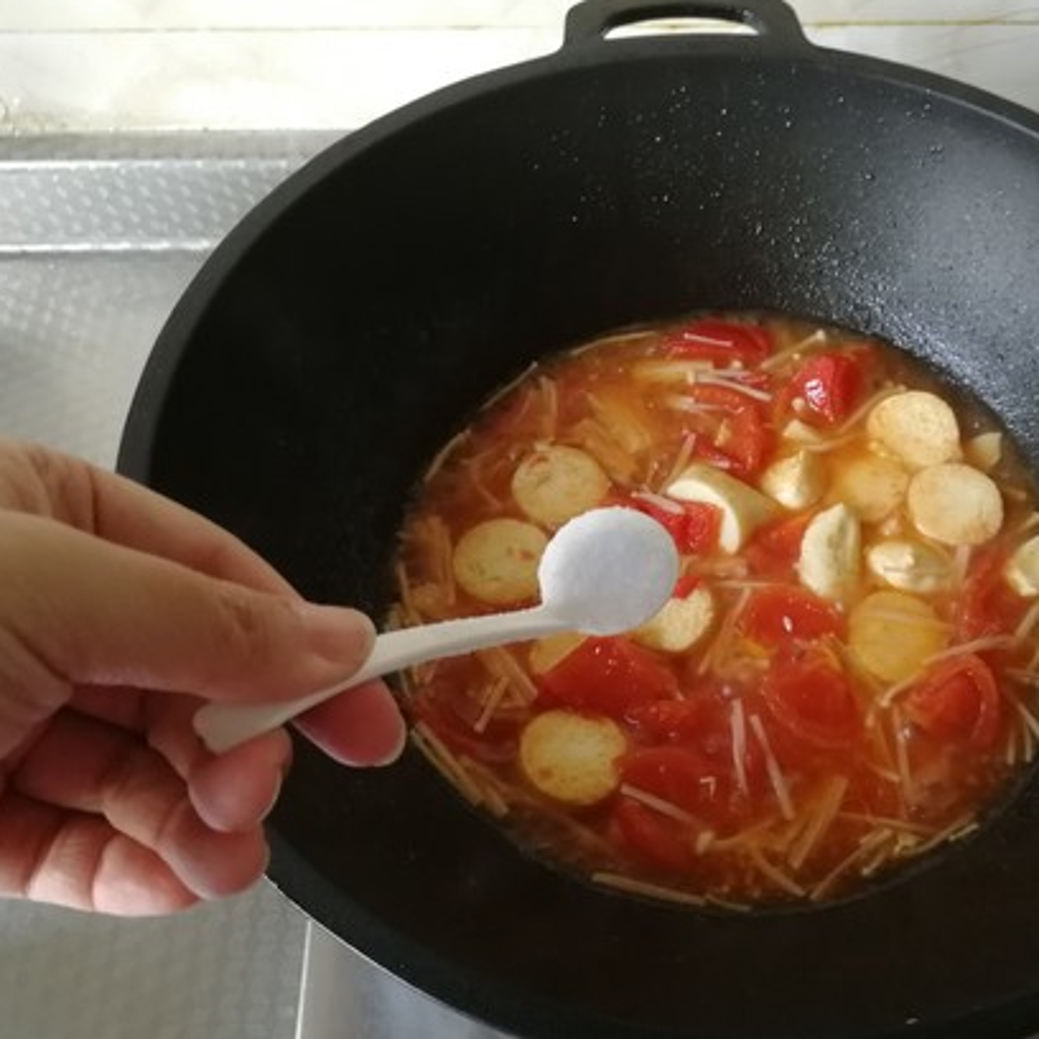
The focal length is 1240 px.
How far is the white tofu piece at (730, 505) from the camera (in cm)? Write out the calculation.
Edges: (685, 468), (753, 533)
Real size ≈ 2.9 cm
Size in pixels = sqrt((753 - 685)^2 + (533 - 468)^2) = 94 px
Distance from the camera = focal length * real size / size in pixels = 1240 * 2.9 / 94 = 38.3 cm
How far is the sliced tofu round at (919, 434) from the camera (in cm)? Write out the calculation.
Edges: (865, 429), (960, 429)
Real size ≈ 3.0 cm
Size in pixels = 960 - 865 = 95 px
Distance from the camera = focal length * real size / size in pixels = 1240 * 3.0 / 95 = 39.2 cm
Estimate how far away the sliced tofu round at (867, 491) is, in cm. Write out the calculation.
Edges: (841, 464), (895, 512)
Real size ≈ 2.3 cm
Size in pixels = sqrt((895 - 841)^2 + (512 - 464)^2) = 72 px
Distance from the camera = focal length * real size / size in pixels = 1240 * 2.3 / 72 = 39.6 cm
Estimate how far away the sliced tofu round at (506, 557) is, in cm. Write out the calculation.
Edges: (452, 558), (541, 558)
Real size ≈ 2.6 cm
Size in pixels = 541 - 452 = 89 px
Distance from the camera = focal length * real size / size in pixels = 1240 * 2.6 / 89 = 36.2 cm
